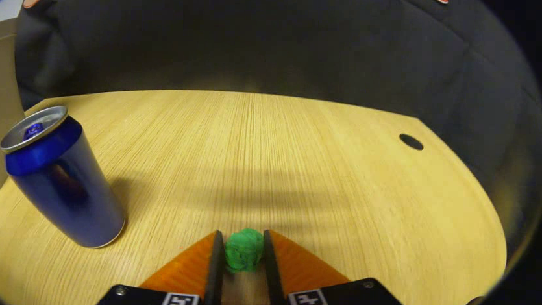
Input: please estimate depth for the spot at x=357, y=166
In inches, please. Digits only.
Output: 12.8
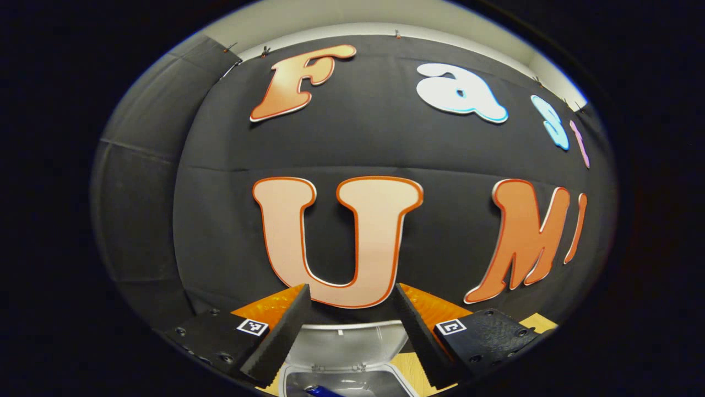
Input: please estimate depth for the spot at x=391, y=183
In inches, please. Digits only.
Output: 10.8
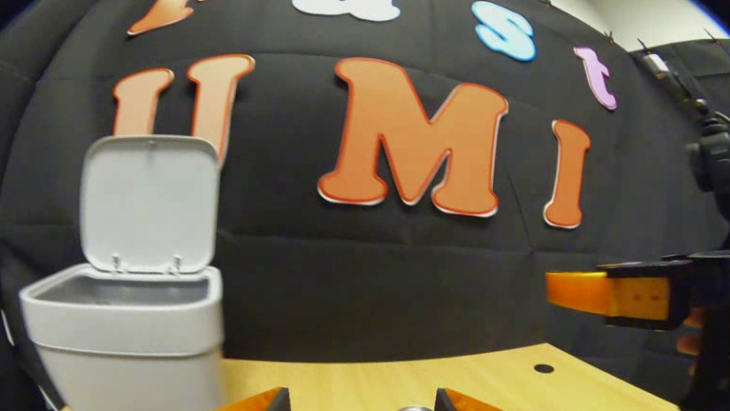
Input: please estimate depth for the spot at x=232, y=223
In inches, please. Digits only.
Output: 20.5
